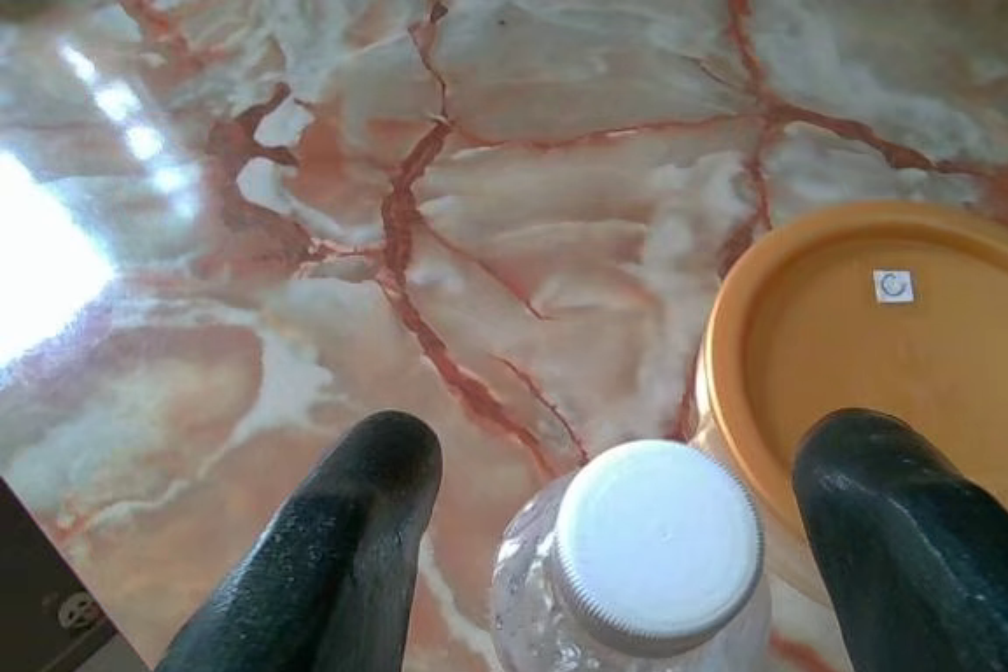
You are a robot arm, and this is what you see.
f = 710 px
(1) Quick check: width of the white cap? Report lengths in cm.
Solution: Approx. 2.8 cm
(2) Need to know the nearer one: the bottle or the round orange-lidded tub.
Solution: The bottle
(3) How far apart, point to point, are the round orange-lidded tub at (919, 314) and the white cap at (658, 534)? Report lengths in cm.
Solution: Approx. 16.0 cm
